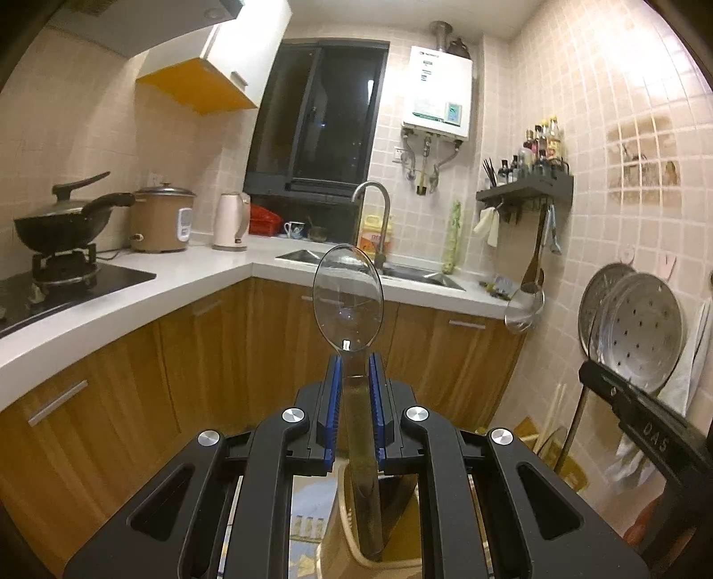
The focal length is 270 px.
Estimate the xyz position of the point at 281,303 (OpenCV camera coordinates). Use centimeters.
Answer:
(-26.0, 3.0, 92.8)

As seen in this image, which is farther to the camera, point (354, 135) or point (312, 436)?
point (354, 135)

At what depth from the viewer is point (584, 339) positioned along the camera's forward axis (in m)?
0.57

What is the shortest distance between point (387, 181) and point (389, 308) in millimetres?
792

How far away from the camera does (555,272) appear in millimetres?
773

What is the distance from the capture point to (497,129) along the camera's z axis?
3.589 feet

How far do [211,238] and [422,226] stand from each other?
109.1 centimetres

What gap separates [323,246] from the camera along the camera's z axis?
1412mm

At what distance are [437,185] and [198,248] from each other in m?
1.21

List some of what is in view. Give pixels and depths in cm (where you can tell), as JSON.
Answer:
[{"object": "rice cooker", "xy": [163, 218], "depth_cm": 77.1}, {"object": "beige utensil holder", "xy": [346, 541]}, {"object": "clear plastic spoon", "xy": [349, 296]}, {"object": "sink", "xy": [417, 275]}, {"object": "kettle", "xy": [232, 221], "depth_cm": 101.0}, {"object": "wok", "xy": [63, 223]}]

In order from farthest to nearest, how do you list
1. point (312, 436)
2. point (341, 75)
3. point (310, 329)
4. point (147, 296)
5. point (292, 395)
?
point (341, 75), point (292, 395), point (310, 329), point (147, 296), point (312, 436)

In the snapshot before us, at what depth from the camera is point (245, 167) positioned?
1.37 meters

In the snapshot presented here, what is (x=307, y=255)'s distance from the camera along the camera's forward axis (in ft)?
3.91

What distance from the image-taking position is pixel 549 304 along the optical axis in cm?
79.2

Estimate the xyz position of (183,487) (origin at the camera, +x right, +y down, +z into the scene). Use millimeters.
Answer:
(-45, 50, 47)

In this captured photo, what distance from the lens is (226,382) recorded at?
841 millimetres

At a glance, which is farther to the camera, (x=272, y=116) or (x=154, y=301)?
(x=272, y=116)

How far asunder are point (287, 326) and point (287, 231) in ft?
2.31
